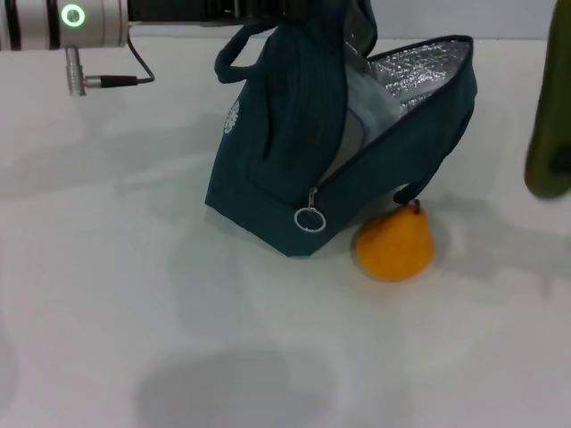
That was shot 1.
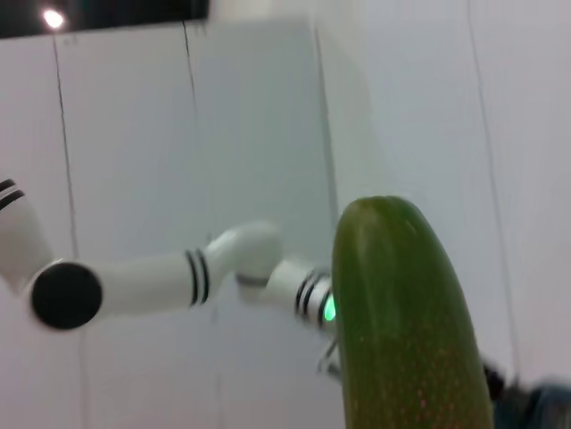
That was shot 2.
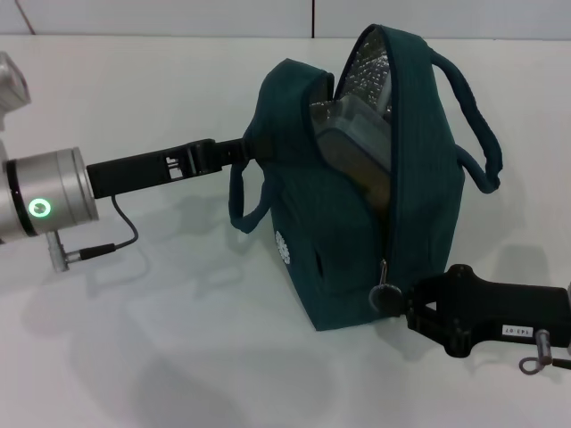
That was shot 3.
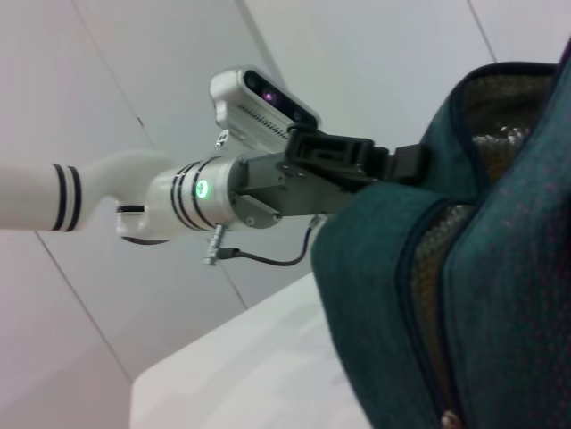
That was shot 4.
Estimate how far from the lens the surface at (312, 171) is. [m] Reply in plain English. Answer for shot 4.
It's roughly 0.34 meters from the lens.
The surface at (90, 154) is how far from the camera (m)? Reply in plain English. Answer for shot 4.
I'd say 1.34 meters.
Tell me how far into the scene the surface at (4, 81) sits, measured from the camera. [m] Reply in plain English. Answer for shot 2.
Somewhere near 1.49 meters.
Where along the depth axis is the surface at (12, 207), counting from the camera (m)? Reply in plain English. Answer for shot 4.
I'd estimate 0.45 meters.
